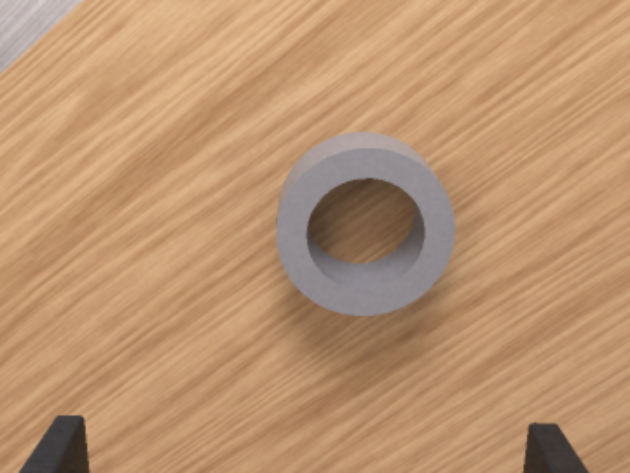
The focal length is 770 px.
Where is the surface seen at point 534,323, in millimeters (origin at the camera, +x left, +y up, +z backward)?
(-68, -27, -241)

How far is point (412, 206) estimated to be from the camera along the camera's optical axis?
227mm

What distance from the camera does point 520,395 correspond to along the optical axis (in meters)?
0.250

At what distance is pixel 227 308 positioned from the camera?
23.7 cm

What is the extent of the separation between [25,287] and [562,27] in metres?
0.172

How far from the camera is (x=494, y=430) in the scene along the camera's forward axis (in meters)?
0.255

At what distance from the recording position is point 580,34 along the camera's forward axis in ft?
0.694

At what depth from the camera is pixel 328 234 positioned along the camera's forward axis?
22.9 centimetres

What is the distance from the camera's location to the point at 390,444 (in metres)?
0.255

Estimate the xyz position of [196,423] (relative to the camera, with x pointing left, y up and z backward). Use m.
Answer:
(0.039, -0.061, -0.251)

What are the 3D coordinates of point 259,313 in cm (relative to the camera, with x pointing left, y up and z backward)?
(1.7, -2.4, -23.8)

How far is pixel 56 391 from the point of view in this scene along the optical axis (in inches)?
9.67

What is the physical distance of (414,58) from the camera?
212 mm
